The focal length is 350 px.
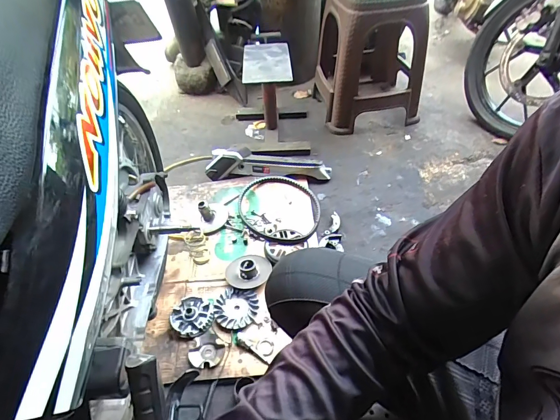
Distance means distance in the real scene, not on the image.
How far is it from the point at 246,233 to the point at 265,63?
57.1cm

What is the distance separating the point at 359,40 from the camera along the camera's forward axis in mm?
1076

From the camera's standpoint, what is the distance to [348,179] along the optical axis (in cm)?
113.7

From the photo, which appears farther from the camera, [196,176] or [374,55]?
[374,55]

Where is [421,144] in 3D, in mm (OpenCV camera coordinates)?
(499, -233, 1243)

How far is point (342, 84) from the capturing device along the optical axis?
1.18 metres

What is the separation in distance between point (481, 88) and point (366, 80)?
1.435 ft

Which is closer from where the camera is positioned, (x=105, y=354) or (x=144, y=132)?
(x=105, y=354)

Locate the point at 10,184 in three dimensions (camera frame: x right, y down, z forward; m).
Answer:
(-0.163, -0.015, 0.212)

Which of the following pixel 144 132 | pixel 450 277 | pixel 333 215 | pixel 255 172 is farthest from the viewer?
pixel 255 172

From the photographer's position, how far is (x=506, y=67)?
3.858 ft

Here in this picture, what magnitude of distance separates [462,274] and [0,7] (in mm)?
385

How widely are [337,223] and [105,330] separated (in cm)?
64.5

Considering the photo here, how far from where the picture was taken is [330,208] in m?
1.06

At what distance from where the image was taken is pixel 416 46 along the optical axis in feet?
3.68

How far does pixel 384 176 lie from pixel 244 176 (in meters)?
0.46

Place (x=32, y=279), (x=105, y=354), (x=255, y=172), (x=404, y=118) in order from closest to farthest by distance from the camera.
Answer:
(x=32, y=279) < (x=105, y=354) < (x=255, y=172) < (x=404, y=118)

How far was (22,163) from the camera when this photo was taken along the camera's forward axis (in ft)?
0.73

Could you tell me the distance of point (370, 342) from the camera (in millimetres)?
327

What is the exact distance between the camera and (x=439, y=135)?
127.4cm

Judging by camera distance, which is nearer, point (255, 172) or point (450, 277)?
point (450, 277)

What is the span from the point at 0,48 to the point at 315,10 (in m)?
1.35

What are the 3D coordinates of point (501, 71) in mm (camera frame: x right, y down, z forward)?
(754, -470, 1198)
